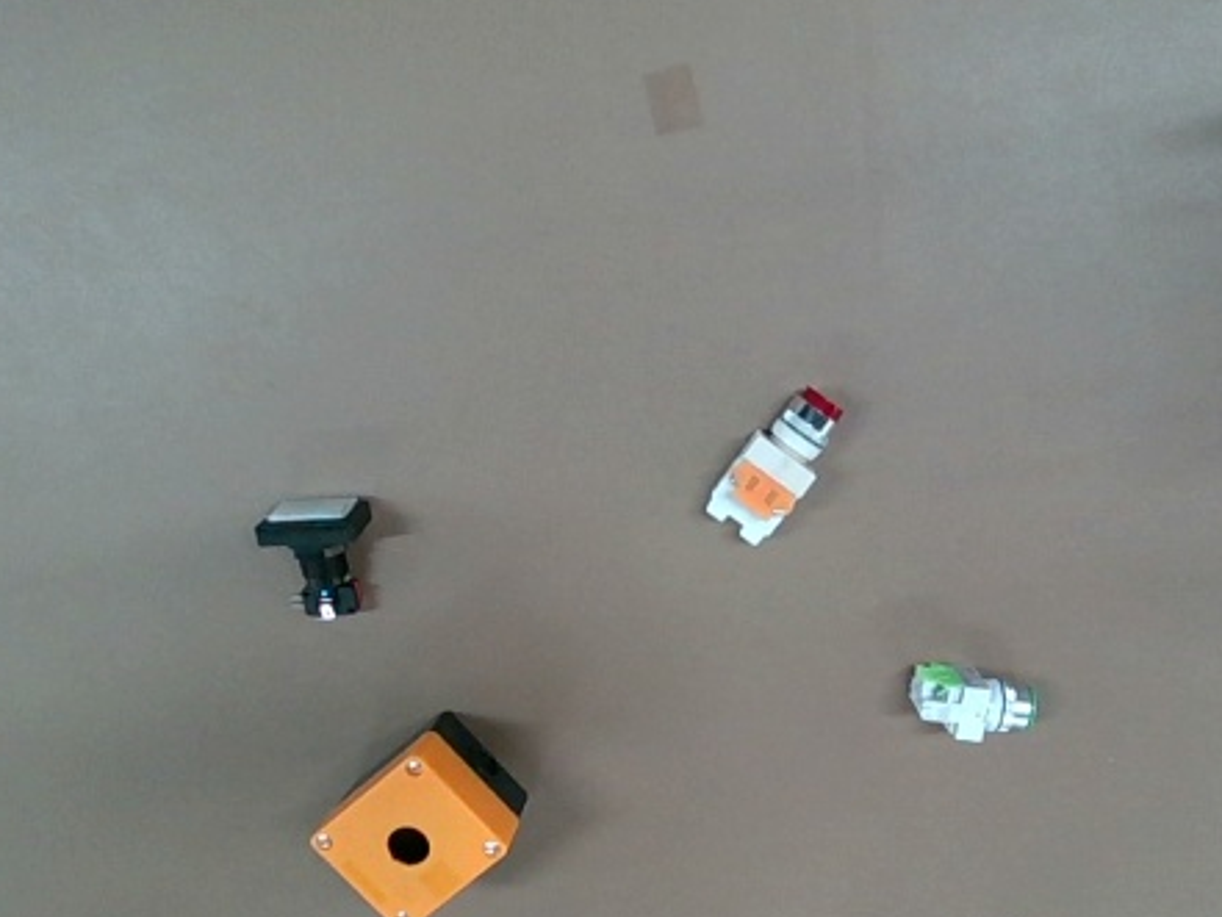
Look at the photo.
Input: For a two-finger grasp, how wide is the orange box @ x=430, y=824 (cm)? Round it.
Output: 9
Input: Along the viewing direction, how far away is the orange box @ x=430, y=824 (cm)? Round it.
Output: 54
